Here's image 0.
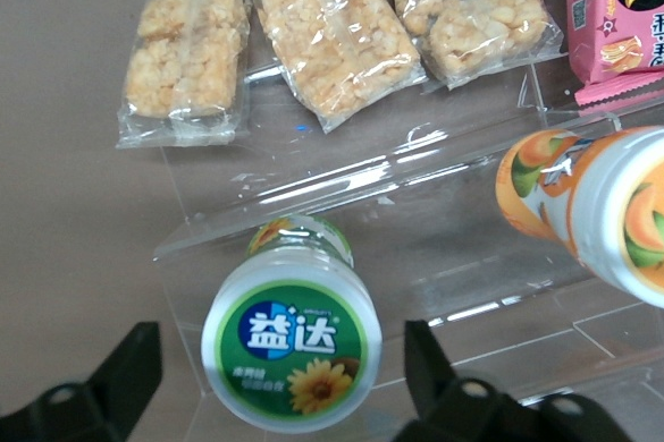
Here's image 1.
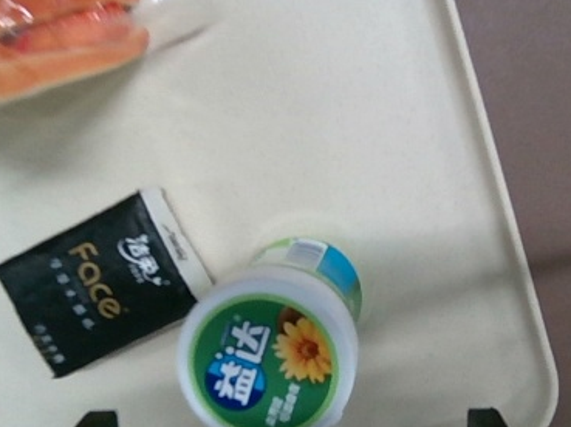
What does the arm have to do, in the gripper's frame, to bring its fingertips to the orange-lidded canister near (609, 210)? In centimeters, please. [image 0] right by 9.6; up by 4.7; back by 2.2
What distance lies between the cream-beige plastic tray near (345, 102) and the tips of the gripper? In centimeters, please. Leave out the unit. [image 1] 13.5
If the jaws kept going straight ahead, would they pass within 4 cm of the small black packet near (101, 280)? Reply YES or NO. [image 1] NO
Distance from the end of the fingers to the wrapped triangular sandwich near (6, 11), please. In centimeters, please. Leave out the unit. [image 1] 15.2
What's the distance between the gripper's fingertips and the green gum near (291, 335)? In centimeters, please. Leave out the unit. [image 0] 2.7
